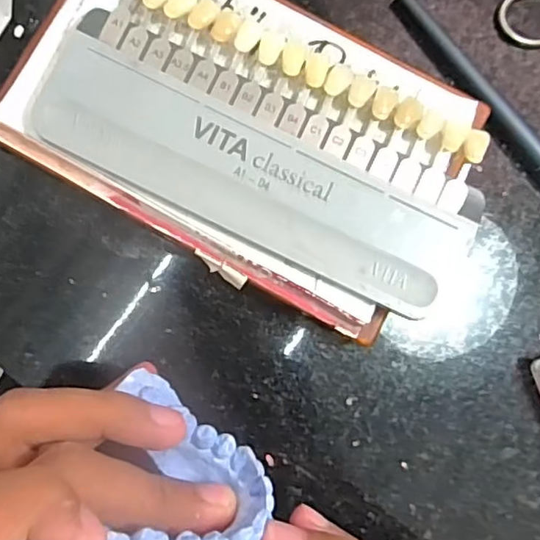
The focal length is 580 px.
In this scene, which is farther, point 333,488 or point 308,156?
point 333,488

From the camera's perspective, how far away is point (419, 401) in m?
0.22

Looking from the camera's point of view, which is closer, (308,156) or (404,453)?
(308,156)

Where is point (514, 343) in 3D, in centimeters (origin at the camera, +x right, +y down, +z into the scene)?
(8.7, 2.5, 22.6)

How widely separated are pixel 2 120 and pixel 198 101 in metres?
0.07

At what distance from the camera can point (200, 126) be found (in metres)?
0.19

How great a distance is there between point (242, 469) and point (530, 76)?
18.1 cm

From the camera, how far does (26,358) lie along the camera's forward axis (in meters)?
0.20

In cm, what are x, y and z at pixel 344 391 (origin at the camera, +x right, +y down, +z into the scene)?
(2.4, 4.2, 21.8)

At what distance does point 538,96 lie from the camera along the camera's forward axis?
0.23 meters

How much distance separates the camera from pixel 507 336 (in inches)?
8.90

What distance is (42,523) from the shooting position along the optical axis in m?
0.13

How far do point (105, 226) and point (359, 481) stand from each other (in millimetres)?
129

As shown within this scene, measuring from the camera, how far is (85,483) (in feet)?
0.49

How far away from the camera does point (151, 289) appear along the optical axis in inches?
8.14

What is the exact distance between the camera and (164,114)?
0.601 ft

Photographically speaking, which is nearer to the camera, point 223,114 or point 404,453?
point 223,114

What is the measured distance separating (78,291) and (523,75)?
0.19 meters

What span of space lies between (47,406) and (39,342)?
4.7 cm

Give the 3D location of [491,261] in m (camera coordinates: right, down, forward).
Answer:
(0.080, -0.005, 0.227)

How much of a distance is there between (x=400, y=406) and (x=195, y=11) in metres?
0.16
